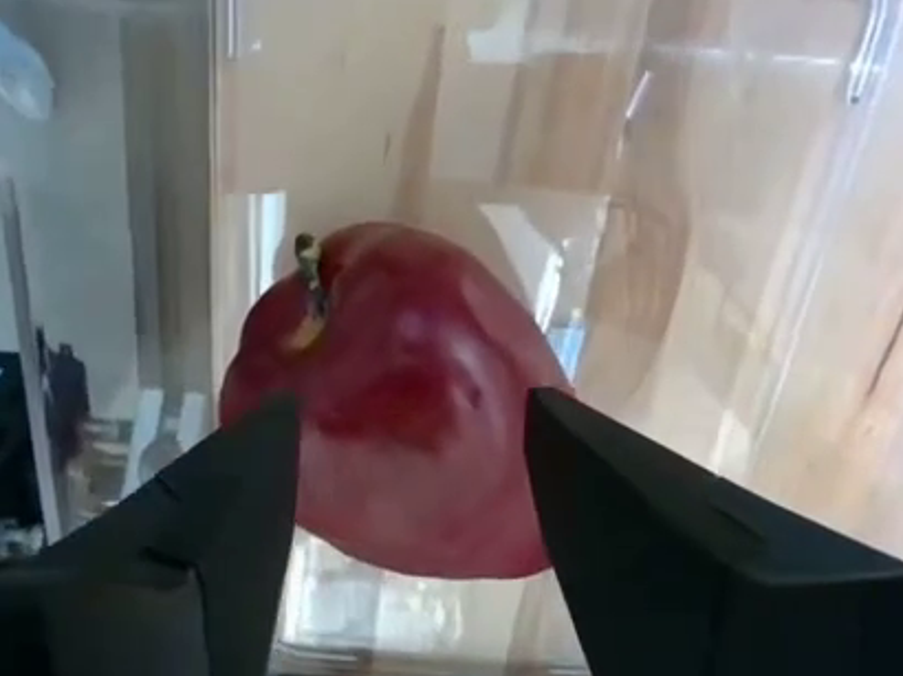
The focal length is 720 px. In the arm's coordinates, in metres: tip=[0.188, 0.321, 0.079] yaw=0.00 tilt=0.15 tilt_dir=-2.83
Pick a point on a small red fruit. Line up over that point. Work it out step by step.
Small red fruit: pixel (399, 441)
Spot straight below the gripper: (439, 377)
Offset right in the image ≈ -0.007 m
Offset up in the image ≈ -0.012 m
Image right, in the arm's axes = (cos(yaw), sin(yaw)) = (cos(0.00), sin(0.00)) = (1.000, 0.000)
Image up, in the arm's axes = (-sin(yaw), cos(yaw)) = (0.000, 1.000)
Move = offset right * image right + offset up * image up = -0.007 * (1.000, 0.000) + (-0.012) * (0.000, 1.000) = (-0.007, -0.012) m
Goal = tip + move = (0.188, 0.321) + (-0.007, -0.012) = (0.181, 0.309) m
Length of the move = sqrt((-0.007)^2 + (-0.012)^2) = 0.014 m
Lined up to begin with (within 0.02 m)? 0.014 < 0.02, so yes
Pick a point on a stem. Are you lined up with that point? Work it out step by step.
Stem: pixel (307, 274)
Spot straight below the gripper: (439, 377)
Offset right in the image ≈ -0.028 m
Offset up in the image ≈ 0.010 m
Image right, in the arm's axes = (cos(yaw), sin(yaw)) = (cos(0.00), sin(0.00)) = (1.000, 0.000)
Image up, in the arm's axes = (-sin(yaw), cos(yaw)) = (0.000, 1.000)
Move = offset right * image right + offset up * image up = -0.028 * (1.000, 0.000) + 0.010 * (0.000, 1.000) = (-0.028, 0.010) m
Goal = tip + move = (0.188, 0.321) + (-0.028, 0.010) = (0.160, 0.331) m
Length of the move = sqrt((-0.028)^2 + 0.010^2) = 0.030 m
Lined up (within 0.02 m)? 0.030 >= 0.02, so no
